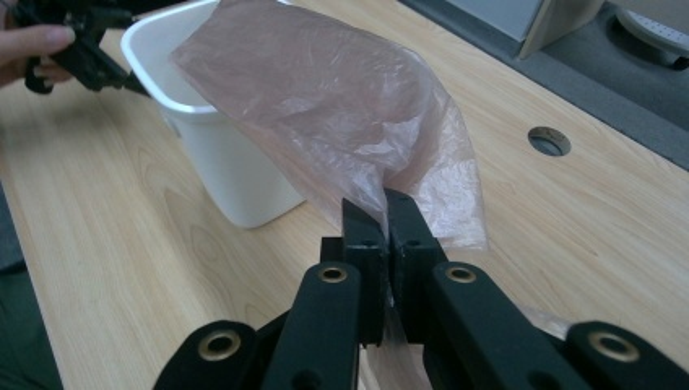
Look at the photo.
Prompt: In this picture, how far from the camera is the small white bin at 220,155? Measure in inches.
Response: The small white bin at 220,155 sits 9.5 inches from the camera.

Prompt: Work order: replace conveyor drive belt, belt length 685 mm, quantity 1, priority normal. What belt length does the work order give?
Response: The work order gives a belt length of 685 mm.

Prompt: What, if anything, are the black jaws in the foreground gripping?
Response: They are gripping a thin, pinkish, see-through plastic bag.

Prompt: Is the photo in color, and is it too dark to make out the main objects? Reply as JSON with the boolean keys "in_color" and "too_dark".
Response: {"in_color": true, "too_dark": false}

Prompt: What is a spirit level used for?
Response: A spirit level is used to check whether a surface is perfectly horizontal or vertical.

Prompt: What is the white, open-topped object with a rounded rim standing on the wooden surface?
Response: A small bin

